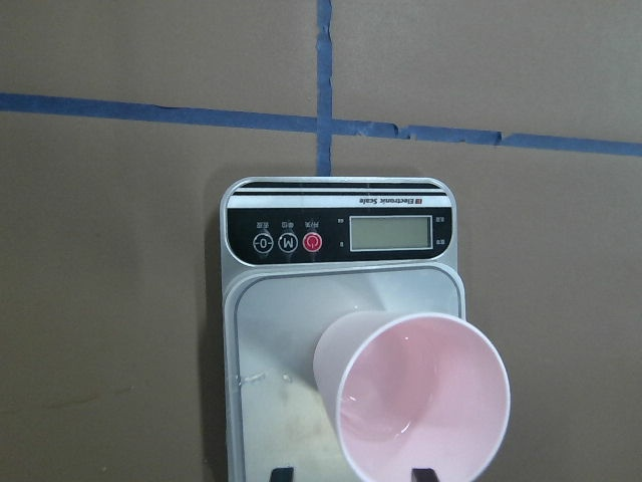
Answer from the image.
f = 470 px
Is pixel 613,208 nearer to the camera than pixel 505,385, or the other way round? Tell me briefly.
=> Should be pixel 505,385.
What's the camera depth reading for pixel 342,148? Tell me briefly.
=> Close to 30.3 centimetres.
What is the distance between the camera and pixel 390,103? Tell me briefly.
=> Depth: 31.0 centimetres.
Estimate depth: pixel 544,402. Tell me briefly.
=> Approximately 33.9 centimetres.
